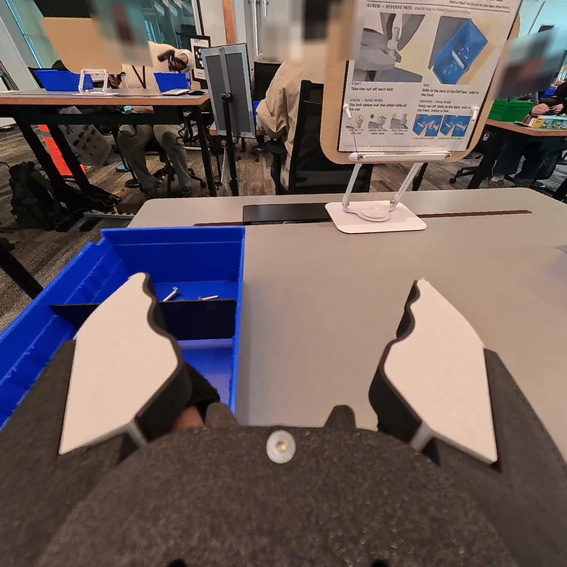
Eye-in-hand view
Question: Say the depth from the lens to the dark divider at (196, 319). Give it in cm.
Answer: Roughly 28.7 cm

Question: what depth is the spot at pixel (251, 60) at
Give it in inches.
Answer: Roughly 185.9 in

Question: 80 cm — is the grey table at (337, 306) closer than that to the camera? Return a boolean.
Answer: True

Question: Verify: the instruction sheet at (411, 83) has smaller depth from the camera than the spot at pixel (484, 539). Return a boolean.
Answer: False

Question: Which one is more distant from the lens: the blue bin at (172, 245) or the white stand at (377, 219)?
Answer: The white stand

